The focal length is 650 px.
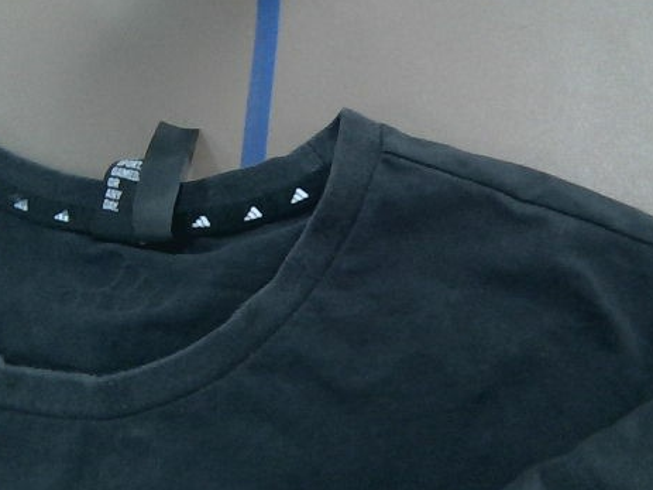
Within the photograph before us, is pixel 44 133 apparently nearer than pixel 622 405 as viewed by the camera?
No

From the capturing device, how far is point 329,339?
0.732 ft

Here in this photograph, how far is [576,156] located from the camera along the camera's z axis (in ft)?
0.785

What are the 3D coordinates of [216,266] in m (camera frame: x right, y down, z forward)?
(-0.040, 0.008, 0.240)

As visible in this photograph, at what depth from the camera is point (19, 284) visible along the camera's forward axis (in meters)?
0.256

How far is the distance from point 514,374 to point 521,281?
0.032m

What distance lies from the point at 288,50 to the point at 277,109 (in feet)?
0.093

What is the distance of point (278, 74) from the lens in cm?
27.5

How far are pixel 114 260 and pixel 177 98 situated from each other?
75 millimetres

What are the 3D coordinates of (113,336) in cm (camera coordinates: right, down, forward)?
(-7.7, 3.3, 23.9)

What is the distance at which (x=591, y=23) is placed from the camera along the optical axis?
258mm

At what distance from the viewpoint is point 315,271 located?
23.2 centimetres

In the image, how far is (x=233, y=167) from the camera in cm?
26.4

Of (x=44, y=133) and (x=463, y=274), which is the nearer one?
(x=463, y=274)

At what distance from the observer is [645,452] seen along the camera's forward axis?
18.3 cm

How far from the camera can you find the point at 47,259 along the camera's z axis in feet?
0.851

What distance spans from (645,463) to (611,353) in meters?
0.037

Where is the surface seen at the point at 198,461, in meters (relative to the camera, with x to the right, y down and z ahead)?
(-0.043, 0.072, 0.217)

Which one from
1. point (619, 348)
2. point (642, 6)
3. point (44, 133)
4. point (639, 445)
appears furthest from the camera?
point (44, 133)

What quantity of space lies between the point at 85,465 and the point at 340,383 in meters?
0.093

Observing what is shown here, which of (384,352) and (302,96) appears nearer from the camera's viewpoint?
(384,352)

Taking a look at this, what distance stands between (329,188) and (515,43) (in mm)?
98

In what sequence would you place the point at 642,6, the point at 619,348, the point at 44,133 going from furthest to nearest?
1. the point at 44,133
2. the point at 642,6
3. the point at 619,348
